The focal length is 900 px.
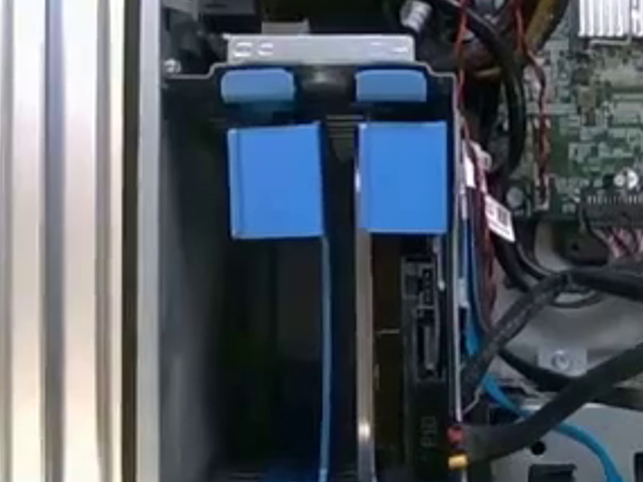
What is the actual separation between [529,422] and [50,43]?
0.882 ft

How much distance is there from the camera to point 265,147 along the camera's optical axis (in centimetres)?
21.1

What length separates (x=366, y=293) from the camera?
0.215 m

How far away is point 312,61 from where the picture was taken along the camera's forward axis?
212 mm

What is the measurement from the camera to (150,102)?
0.200 m

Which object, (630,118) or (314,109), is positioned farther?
(630,118)

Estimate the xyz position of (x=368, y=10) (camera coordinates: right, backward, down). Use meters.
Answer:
(0.018, -0.339, -0.088)

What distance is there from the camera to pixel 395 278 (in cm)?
21.2

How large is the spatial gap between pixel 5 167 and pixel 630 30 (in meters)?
0.258

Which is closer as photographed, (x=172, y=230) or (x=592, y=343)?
(x=172, y=230)

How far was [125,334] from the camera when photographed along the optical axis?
199 millimetres

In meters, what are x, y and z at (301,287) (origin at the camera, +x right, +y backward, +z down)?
(-0.007, -0.361, 0.018)

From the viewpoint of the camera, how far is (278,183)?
21.0 centimetres

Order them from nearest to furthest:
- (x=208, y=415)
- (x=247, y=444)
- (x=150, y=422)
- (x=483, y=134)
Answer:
1. (x=150, y=422)
2. (x=208, y=415)
3. (x=483, y=134)
4. (x=247, y=444)

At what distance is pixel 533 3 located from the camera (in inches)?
11.23

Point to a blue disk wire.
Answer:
(583,442)

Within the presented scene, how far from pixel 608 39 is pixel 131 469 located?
24.6 centimetres

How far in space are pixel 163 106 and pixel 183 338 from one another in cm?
5.9
